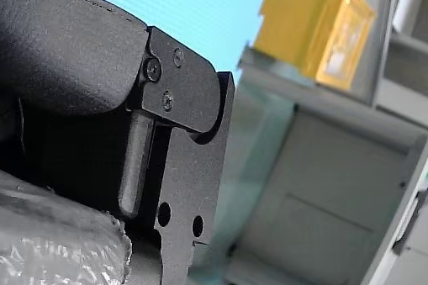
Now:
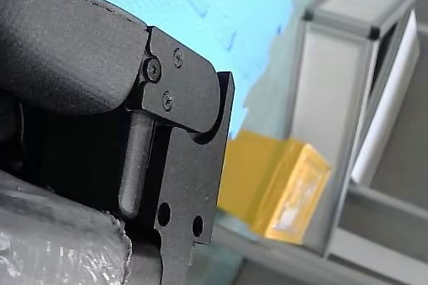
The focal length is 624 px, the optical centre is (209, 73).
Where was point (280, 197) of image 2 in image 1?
[327, 39]
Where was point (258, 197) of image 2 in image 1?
[306, 40]
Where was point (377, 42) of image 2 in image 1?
out of view
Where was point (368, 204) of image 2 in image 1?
[411, 54]
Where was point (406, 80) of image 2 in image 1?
out of view
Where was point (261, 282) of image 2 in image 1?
[312, 136]
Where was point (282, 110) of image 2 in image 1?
out of view
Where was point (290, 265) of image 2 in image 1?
[342, 109]
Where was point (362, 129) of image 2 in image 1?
out of view
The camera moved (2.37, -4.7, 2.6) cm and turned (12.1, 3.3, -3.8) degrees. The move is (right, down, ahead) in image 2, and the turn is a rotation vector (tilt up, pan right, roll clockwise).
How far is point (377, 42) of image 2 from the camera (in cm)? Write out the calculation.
Same point in image 1: out of view, so can't triangulate
Depth by eye: about 154.0 cm
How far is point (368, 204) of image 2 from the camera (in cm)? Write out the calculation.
Same point in image 1: (411, 54)
Lens distortion: too large to triangulate
Depth by eye: about 201.7 cm
